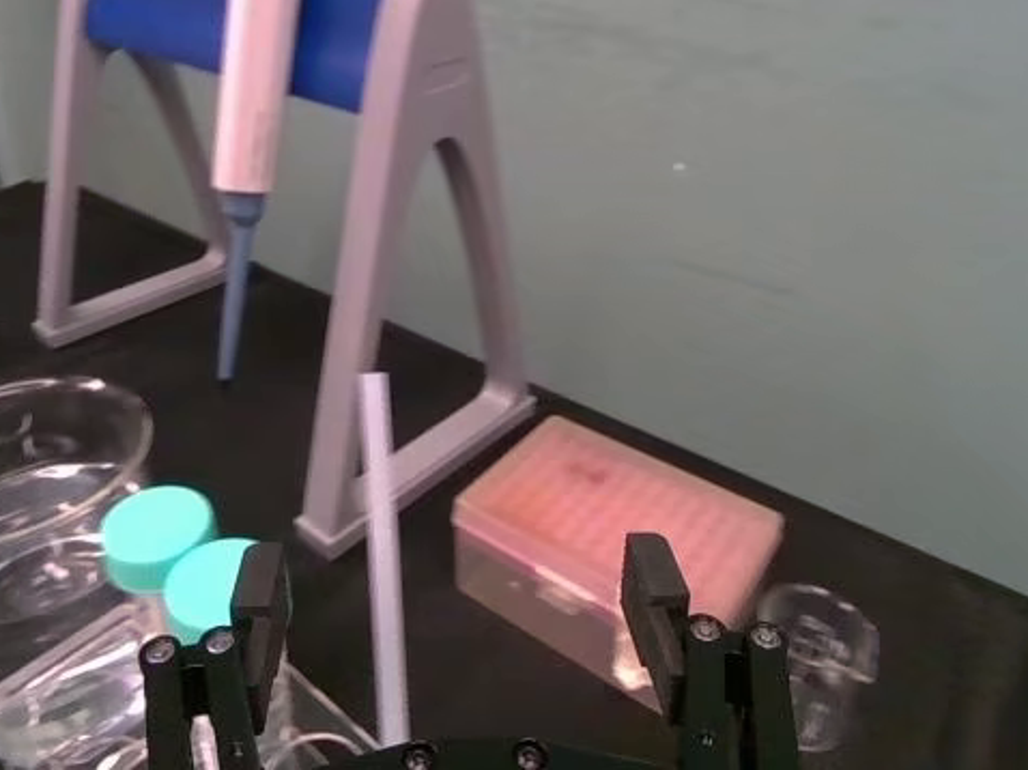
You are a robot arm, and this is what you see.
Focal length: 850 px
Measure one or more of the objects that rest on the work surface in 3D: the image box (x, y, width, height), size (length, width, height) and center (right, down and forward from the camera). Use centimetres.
- pipette tip box: [452, 417, 331, 291], [11.5, 8.2, 5.5], [4.2, 7.6, 39.3] cm

